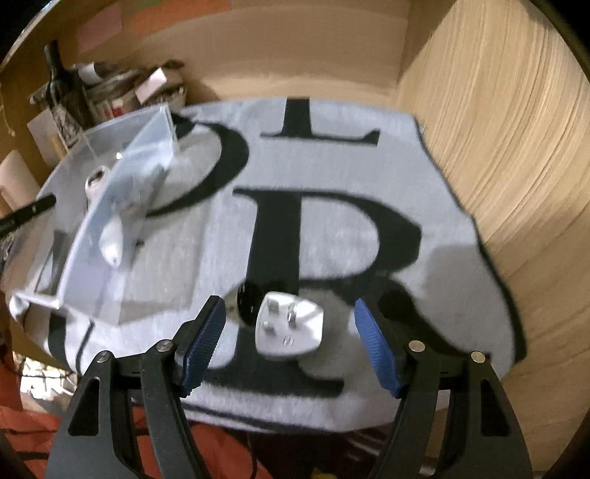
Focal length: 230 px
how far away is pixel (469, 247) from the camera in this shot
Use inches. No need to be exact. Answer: ~7 inches
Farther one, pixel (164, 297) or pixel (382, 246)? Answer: Pixel (382, 246)
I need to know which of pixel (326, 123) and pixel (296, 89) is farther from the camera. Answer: Pixel (296, 89)
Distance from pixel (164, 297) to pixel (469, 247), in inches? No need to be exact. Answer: ~11 inches
